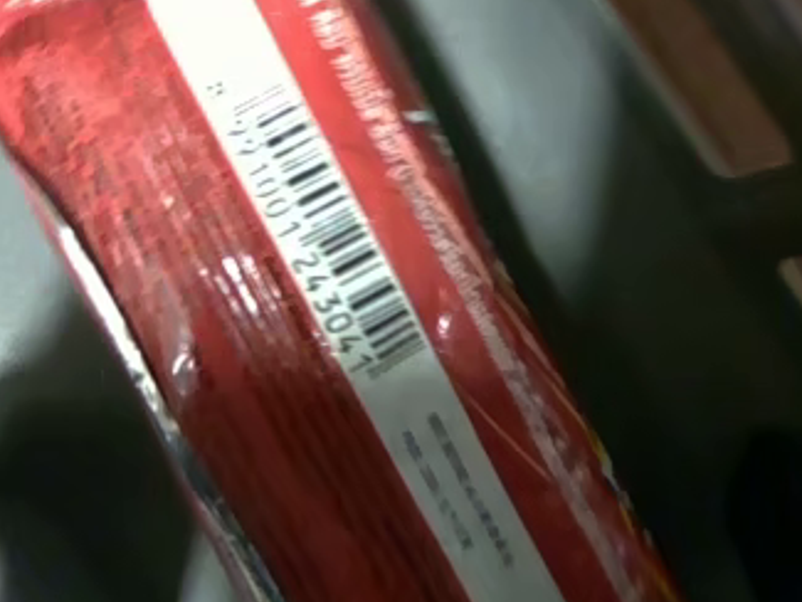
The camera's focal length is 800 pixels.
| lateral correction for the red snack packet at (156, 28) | Left |
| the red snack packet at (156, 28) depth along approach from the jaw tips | 1 centimetre |
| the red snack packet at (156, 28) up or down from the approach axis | Up |
